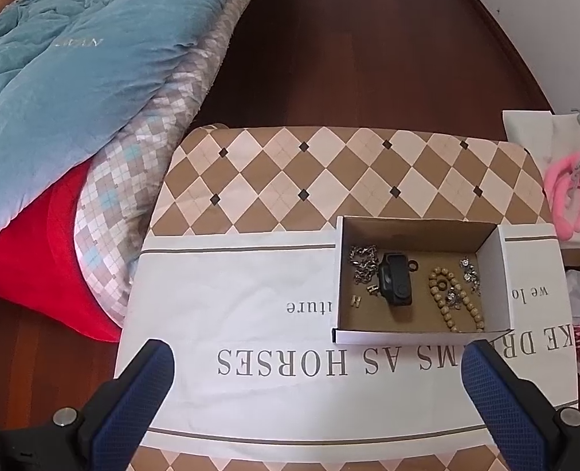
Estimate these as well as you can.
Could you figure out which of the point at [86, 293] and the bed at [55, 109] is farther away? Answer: the point at [86, 293]
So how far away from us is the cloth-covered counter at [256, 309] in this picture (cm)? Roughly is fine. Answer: approx. 40 centimetres
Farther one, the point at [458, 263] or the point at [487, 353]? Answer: the point at [458, 263]
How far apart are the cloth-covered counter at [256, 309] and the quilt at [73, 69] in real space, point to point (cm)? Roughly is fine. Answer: approx. 46 centimetres
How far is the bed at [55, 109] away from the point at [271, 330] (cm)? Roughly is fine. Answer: approx. 44 centimetres
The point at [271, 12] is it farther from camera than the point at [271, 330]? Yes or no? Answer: yes
